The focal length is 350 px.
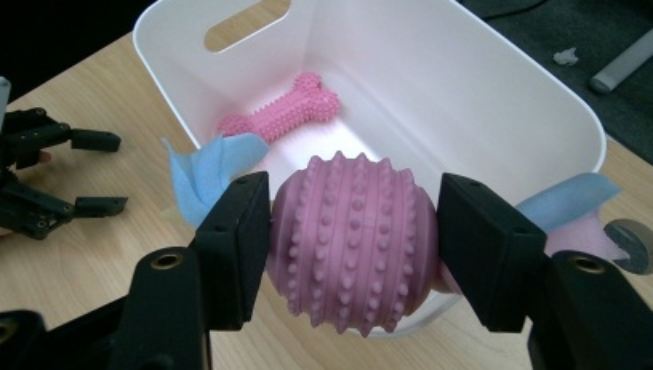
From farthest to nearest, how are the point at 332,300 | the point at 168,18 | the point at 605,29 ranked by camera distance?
1. the point at 605,29
2. the point at 168,18
3. the point at 332,300

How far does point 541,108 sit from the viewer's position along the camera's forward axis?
8.21 inches

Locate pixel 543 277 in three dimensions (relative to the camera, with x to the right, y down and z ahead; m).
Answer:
(0.044, 0.019, 0.071)

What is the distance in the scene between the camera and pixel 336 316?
94 millimetres

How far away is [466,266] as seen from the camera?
0.086 meters

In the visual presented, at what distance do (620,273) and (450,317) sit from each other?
0.789ft

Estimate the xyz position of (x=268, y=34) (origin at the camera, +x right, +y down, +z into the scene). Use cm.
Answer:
(-5.2, -13.5, 31.2)

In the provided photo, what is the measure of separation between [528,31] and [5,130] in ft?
4.954

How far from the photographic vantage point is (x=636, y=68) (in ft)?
3.749

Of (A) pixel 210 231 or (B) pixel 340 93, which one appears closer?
(A) pixel 210 231

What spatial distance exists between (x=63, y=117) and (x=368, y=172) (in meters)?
0.416

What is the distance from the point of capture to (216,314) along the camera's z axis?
75 millimetres

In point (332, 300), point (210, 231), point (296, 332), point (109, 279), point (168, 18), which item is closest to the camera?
point (210, 231)

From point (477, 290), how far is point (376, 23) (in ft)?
0.869

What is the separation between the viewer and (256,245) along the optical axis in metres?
0.086

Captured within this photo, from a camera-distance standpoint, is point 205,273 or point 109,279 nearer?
point 205,273

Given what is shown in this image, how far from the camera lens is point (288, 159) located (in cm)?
34.1

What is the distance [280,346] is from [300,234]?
0.221m

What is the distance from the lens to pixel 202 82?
0.299m

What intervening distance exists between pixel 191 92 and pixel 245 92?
66 mm

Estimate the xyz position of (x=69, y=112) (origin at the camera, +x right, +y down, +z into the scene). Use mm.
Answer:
(-285, -80, 383)

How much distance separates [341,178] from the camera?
10.1 cm

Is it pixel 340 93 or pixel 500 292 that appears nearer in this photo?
pixel 500 292
